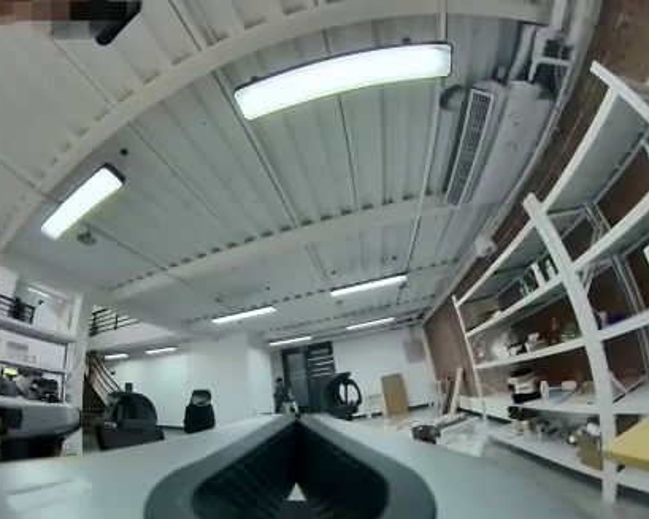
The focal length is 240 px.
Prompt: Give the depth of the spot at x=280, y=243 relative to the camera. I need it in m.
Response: 2.72 metres

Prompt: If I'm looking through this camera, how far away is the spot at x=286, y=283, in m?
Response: 3.93 metres

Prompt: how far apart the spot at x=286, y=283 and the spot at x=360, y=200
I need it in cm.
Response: 199 centimetres

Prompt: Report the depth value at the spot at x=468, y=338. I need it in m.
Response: 2.73 metres

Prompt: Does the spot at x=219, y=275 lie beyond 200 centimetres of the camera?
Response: Yes

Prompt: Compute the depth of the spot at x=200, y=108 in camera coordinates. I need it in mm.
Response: 1412 millimetres

